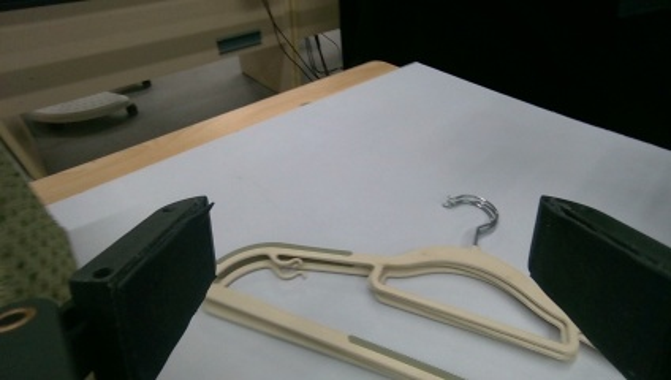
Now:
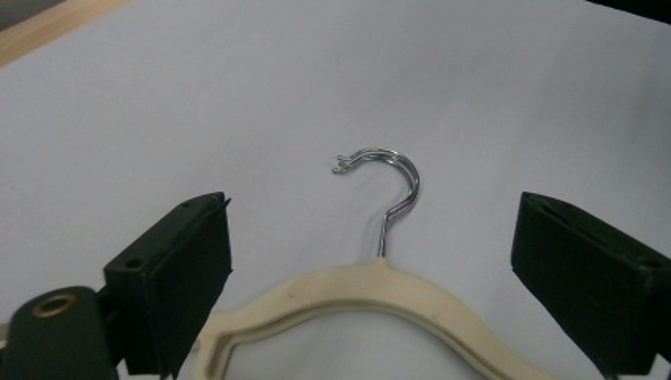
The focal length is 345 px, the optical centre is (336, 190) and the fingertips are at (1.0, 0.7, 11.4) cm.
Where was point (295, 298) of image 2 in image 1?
[426, 255]
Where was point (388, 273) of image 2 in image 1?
[480, 253]
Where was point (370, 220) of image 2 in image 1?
[466, 232]
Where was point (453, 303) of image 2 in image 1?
[518, 273]
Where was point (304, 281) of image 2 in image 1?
[431, 248]
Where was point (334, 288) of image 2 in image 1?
[449, 255]
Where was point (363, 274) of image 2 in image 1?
[465, 251]
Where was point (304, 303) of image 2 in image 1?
[431, 259]
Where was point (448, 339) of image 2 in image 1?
[516, 293]
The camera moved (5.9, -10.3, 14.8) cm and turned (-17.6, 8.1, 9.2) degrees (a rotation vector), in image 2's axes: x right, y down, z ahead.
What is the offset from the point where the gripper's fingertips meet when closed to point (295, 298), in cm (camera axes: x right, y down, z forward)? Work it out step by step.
Match in image 1: (426, 255)
Lens distortion: small
With the camera's turn undone = (426, 255) rotated by (17.6, -8.1, -9.2) degrees = (375, 137)
Parallax in y = 137 - 298 = -161 px
Pixels from centre = 137 - 190 = -53 px
Depth = (focal length × move down - pixels from centre × move ahead) / parallax = (345 × (-10.3) - (-53) × 14.8) / (-161) = (-3553.5 - (-784.4)) / (-161) = -2769.1 / (-161) = 17.2 cm
Right of the camera = (x - centre x) × depth / focal length = (295 - 336) × 17.2 / 345 = -2.0 cm
Down from the camera = (y - centre y) × depth / focal length = (298 - 190) × 17.2 / 345 = 5.4 cm
Offset = (right, down, depth) - fingertips = (-2.0, 5.4, 17.2) - (1.0, 0.7, 11.4) = (-3.0, 4.7, 5.8) cm
Would closing now pinch that exact spot? no
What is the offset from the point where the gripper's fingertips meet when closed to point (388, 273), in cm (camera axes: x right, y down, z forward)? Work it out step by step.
Match in image 1: (480, 253)
Lens distortion: small
With the camera's turn undone = (480, 253) rotated by (17.6, -8.1, -9.2) degrees = (425, 127)
Parallax in y = 127 - 273 = -146 px
Pixels from centre = 127 - 190 = -63 px
Depth = (focal length × move down - pixels from centre × move ahead) / parallax = (345 × (-10.3) - (-63) × 14.8) / (-146) = (-3553.5 - (-932.4)) / (-146) = -2621.1 / (-146) = 18.0 cm
Right of the camera = (x - centre x) × depth / focal length = (388 - 336) × 18.0 / 345 = 2.7 cm
Down from the camera = (y - centre y) × depth / focal length = (273 - 190) × 18.0 / 345 = 4.3 cm
Offset = (right, down, depth) - fingertips = (2.7, 4.3, 18.0) - (1.0, 0.7, 11.4) = (1.7, 3.6, 6.6) cm
Would closing now pinch that exact spot? no
